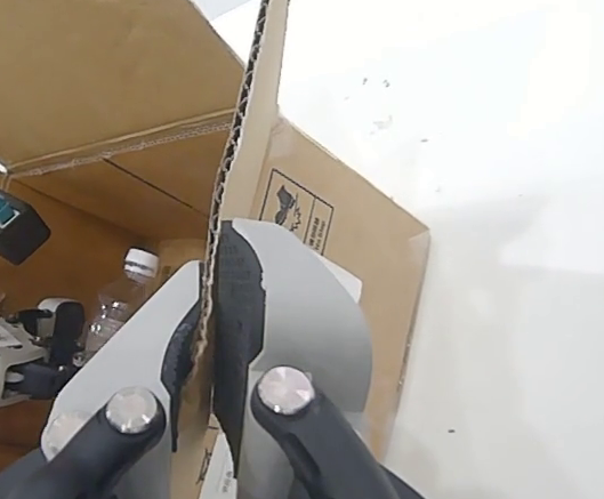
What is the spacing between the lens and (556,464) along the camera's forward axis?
0.277 metres

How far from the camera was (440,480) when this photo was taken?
30.5cm

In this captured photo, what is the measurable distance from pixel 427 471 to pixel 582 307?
0.391ft

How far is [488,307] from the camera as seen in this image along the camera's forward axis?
1.064 feet

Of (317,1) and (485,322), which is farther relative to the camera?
(317,1)

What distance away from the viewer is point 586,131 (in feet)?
1.073

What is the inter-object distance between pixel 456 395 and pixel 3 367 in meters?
0.284

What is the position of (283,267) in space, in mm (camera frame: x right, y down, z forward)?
(-4, 4, 108)

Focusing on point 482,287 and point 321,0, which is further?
point 321,0

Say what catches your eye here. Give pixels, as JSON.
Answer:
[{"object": "box", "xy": [349, 209]}]

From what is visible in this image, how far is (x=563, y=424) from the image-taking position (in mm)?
282

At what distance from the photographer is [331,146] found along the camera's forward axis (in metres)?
0.438

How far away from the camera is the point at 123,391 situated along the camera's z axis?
0.083 m

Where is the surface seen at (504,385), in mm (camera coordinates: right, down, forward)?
(106, 73, 304)

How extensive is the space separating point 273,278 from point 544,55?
12.64 inches

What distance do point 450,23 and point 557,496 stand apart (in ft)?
1.024

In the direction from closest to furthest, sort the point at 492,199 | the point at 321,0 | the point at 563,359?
1. the point at 563,359
2. the point at 492,199
3. the point at 321,0

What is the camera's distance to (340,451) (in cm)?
7.8
